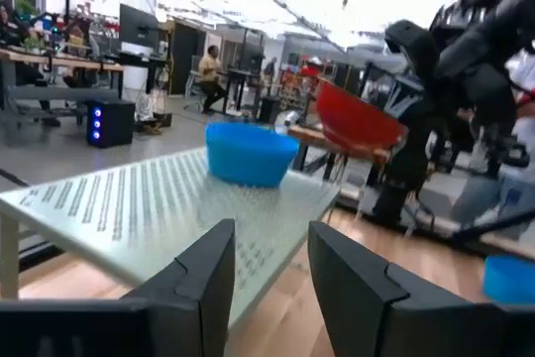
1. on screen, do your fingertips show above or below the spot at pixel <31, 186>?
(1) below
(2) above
1
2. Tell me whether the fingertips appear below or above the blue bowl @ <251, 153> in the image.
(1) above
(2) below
2
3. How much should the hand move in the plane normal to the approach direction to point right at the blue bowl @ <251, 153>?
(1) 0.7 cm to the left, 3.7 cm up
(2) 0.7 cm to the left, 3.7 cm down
2
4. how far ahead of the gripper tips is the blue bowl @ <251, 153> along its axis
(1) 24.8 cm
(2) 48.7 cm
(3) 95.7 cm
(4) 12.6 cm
1
